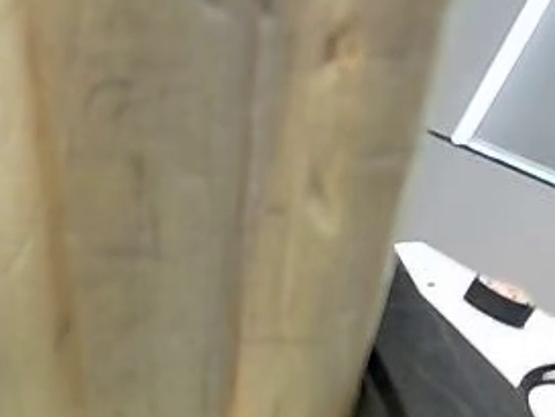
Q1. How far does pixel [139, 49] lie from the point of view of this shot? Tell me briefly.
A1. Pixel [139, 49] sits about 4.1 centimeters away.

Q2. Find the distance between pixel [84, 375] and pixel [293, 11]. Tell me briefly.
A2. My estimate is 3.6 centimeters.

Q3. From the camera, how far is pixel [84, 375]? Tell me briefly.
A3. About 5.5 centimeters from the camera.

Q4. From this vantage point, how far off is pixel [293, 11]? Tell me briefly.
A4. 4.4 centimeters.

Q5. If I'm looking through this camera, how far away is pixel [86, 145]? Tell me briefly.
A5. 4.4 centimeters or so.

Q6. How far do you reckon pixel [27, 39] is from pixel [86, 145]? Tell me briefly.
A6. Best guess: 0.9 centimeters.

Q7. What's the spatial distance between pixel [206, 13] and pixel [505, 393]? Tell me briefly.
A7. approx 4.9 centimeters

